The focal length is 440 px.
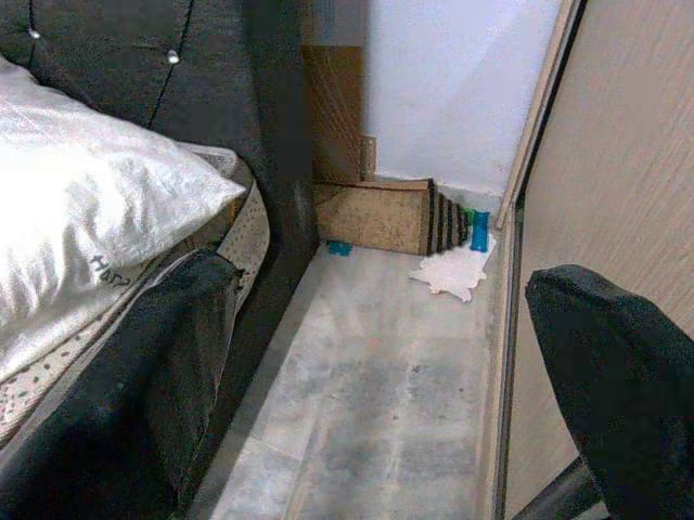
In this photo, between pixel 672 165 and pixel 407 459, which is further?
pixel 407 459

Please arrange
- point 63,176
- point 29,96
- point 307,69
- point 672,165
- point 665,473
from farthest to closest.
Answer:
point 307,69 → point 29,96 → point 63,176 → point 672,165 → point 665,473

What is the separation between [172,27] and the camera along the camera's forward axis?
0.643 meters

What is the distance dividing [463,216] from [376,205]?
0.744ft

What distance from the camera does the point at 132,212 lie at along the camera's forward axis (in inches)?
20.45

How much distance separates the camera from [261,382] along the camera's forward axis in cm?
89.8

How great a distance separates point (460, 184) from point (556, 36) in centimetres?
40.5

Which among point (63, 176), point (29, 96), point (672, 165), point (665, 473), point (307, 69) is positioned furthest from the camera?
point (307, 69)

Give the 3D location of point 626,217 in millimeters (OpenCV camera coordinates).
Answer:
(258, -36, 405)

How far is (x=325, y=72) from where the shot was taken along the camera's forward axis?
1.002 metres

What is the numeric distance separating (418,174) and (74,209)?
2.842ft

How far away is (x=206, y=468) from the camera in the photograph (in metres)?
0.782

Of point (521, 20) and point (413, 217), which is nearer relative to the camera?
point (521, 20)

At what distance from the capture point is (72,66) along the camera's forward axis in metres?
0.749

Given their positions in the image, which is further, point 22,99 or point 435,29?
point 435,29

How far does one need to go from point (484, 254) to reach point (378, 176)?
354 millimetres

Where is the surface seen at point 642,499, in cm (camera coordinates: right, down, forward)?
(4.6, 3.8, 6.9)

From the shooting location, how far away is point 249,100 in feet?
2.275

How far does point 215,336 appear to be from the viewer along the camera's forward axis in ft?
0.281

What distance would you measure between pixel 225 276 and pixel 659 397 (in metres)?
0.078

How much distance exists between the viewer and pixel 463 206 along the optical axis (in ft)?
3.844

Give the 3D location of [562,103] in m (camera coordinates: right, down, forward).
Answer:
(0.405, -0.286, 0.824)

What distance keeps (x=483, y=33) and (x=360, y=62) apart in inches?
10.52
